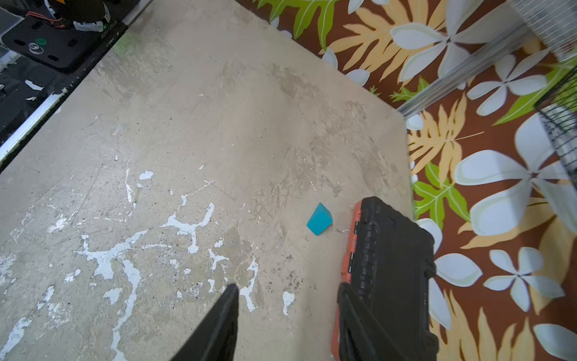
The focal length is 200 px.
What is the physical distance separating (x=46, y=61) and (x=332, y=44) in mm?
588

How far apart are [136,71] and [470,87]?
778 millimetres

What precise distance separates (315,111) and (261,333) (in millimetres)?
425

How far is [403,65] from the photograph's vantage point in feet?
1.953

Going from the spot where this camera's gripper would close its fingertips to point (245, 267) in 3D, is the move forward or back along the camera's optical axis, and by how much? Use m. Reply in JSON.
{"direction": "forward", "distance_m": 0.214}

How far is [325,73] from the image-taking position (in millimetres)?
559

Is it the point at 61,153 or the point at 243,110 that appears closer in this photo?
the point at 61,153

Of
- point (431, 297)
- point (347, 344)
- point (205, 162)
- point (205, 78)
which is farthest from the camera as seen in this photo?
point (431, 297)

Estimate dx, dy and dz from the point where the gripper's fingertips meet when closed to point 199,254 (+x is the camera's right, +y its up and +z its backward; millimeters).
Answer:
(-124, -48, -193)

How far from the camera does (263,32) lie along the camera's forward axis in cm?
49.8

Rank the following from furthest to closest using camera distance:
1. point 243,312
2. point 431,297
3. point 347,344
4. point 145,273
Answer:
point 431,297, point 243,312, point 145,273, point 347,344

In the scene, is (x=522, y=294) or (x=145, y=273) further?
(x=522, y=294)

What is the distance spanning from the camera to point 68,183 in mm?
250

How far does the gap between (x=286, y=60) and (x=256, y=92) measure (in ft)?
0.470

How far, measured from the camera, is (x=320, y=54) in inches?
24.17

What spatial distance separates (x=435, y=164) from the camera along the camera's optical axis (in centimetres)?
56.8

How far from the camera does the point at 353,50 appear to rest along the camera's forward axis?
58.5 cm

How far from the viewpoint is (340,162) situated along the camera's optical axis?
1.547ft

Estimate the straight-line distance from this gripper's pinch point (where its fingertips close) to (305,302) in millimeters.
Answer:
276

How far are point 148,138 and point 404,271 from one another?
47.9 centimetres

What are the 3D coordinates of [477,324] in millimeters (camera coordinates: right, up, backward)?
(360, -257, -385)

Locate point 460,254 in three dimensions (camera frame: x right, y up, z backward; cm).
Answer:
(38.0, -15.4, -44.5)

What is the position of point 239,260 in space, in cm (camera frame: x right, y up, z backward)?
(-7.3, -11.5, -30.8)

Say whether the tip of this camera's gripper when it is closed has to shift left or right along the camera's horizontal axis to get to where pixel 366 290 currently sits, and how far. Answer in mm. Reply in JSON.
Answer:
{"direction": "right", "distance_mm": 125}

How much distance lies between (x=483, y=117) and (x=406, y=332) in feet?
1.640

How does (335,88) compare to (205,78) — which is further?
(335,88)

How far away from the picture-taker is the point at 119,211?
0.862 feet
